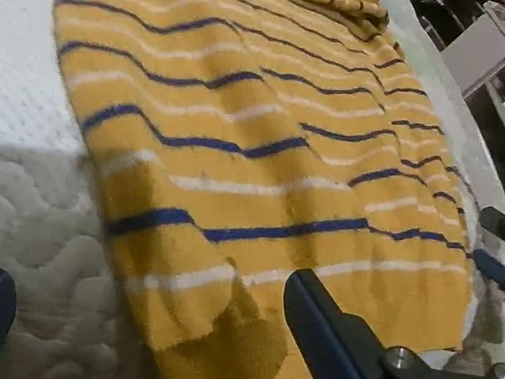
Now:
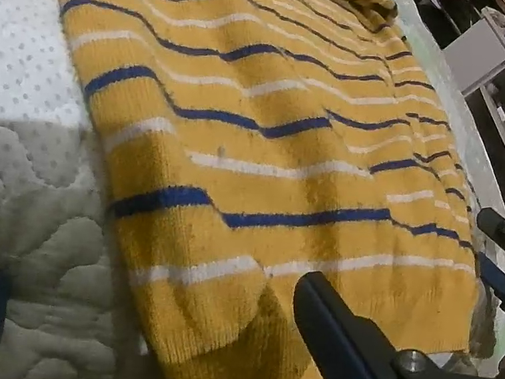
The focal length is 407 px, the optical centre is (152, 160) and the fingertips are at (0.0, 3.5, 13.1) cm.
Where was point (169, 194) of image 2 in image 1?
[154, 215]
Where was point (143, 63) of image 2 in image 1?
[131, 101]
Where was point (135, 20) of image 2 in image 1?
[125, 59]
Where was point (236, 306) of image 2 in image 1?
[218, 310]
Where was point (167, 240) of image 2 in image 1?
[155, 254]
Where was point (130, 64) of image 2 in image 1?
[119, 103]
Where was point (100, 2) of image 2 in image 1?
[92, 45]
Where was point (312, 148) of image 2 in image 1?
[291, 167]
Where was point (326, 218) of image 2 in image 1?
[304, 230]
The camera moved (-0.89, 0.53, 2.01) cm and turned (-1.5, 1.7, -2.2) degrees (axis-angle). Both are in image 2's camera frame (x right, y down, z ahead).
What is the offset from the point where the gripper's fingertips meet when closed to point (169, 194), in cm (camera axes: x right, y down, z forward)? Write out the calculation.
In image 1: (154, 215)
Lens distortion: small
With the camera's turn undone = (154, 215) rotated by (1.5, -1.7, 2.2) degrees = (140, 204)
Shift in x = 140 - 169 = -29 px
Pixels from centre = 140 - 152 = -12 px
Depth = (focal length * move right - pixels from centre * move ahead) / shift = (407 * (-0.89) - (-12) * 2.01) / (-29) = (-362.23 - (-24.12)) / (-29) = -338.11 / (-29) = 11.7 cm
Right of the camera = (x - centre x) * depth / focal length = (169 - 152) * 11.7 / 407 = 0.5 cm
Down from the camera = (y - centre y) * depth / focal length = (194 - 160) * 11.7 / 407 = 1.0 cm
Offset = (right, down, depth) - fingertips = (0.5, 1.0, 11.7) - (0.0, 3.5, 13.1) = (0.5, -2.5, -1.4) cm
Would closing now pinch that exact spot? no
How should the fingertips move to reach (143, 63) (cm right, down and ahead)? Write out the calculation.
In image 1: (131, 101)
Lens distortion: small
With the camera's turn undone = (131, 101) rotated by (1.5, -1.7, 2.2) degrees = (121, 89)
Shift in y = 89 - 63 = 26 px
Pixels from centre = 89 - 160 = -71 px
Depth = (focal length * move down - pixels from centre * move ahead) / shift = (407 * 0.53 - (-71) * 2.01) / 26 = (215.71 - (-142.71)) / 26 = 358.42 / 26 = 13.8 cm
Right of the camera = (x - centre x) * depth / focal length = (143 - 152) * 13.8 / 407 = -0.3 cm
Down from the camera = (y - centre y) * depth / focal length = (63 - 160) * 13.8 / 407 = -3.3 cm
Offset = (right, down, depth) - fingertips = (-0.3, -3.3, 13.8) - (0.0, 3.5, 13.1) = (-0.3, -6.8, 0.7) cm
Would closing now pinch that exact spot? no
